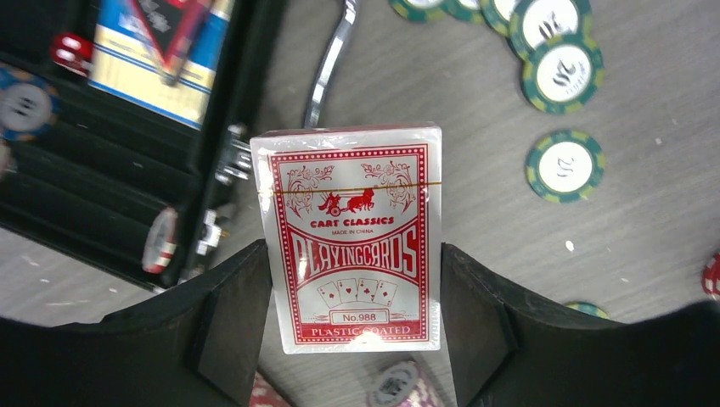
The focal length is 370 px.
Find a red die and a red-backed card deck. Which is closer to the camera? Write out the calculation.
Red die: pixel (70, 50), depth ≈ 19.7 cm
Red-backed card deck: pixel (348, 180), depth ≈ 12.6 cm
Depths: 12.6 < 19.7
Answer: red-backed card deck
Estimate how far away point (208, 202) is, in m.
0.20
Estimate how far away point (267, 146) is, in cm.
12.4
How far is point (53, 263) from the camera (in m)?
0.27
